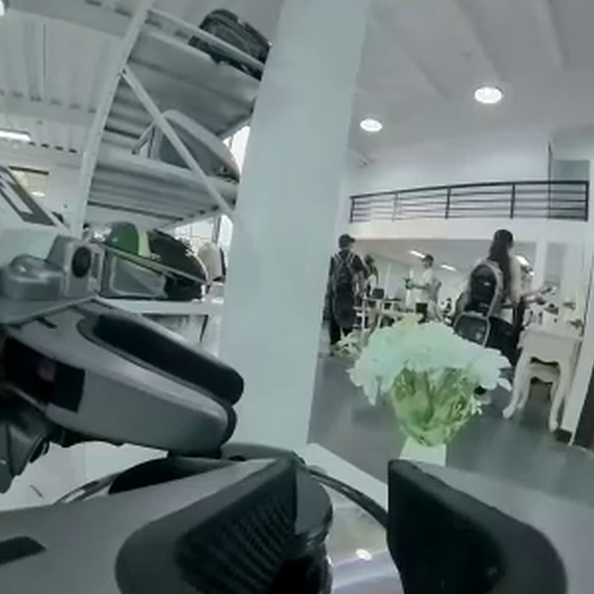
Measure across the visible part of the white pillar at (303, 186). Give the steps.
Real span ~ 29.7 cm
Endpoints: (244, 178), (338, 192)
Span in the image = sqrt((338 - 244)**2 + (192 - 178)**2) = 95 px
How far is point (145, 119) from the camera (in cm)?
115.7
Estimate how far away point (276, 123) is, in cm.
80.6
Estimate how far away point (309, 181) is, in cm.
87.0
